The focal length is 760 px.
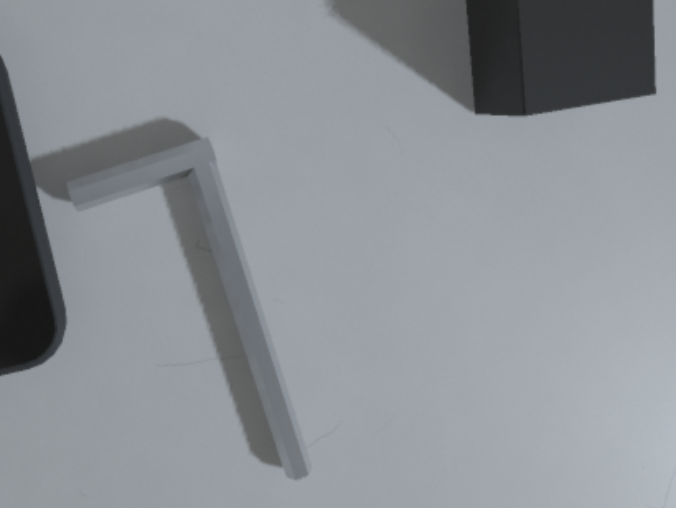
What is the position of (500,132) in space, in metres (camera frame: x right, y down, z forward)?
(0.037, -0.028, 0.181)

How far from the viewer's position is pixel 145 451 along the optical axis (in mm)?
171

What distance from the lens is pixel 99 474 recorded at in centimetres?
16.9

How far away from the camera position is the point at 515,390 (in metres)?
0.196

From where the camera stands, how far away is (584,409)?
0.204 metres

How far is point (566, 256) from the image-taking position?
0.632ft

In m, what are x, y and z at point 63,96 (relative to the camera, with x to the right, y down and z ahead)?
(-0.056, -0.032, 0.151)

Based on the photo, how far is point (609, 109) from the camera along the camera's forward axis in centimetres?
18.8

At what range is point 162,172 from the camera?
0.154 meters

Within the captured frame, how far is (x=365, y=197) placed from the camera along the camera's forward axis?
0.174m

